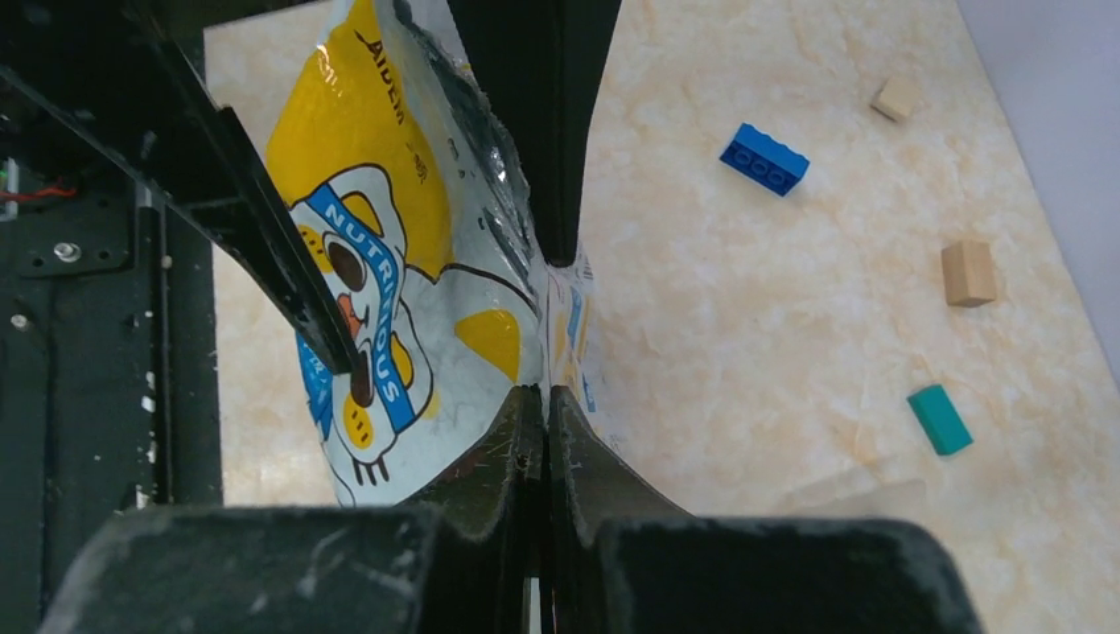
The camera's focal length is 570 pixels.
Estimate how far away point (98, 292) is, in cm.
39.3
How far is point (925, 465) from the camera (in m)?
0.438
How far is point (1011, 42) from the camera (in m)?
0.525
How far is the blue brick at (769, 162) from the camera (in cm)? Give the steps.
Physical size: about 6.4 cm
Endpoints: (731, 140), (799, 180)
Apparent size = sqrt((799 - 731)^2 + (180 - 140)^2) = 79 px
Depth = focal length * physical size / apparent size = 570 * 6.4 / 79 = 46.2 cm
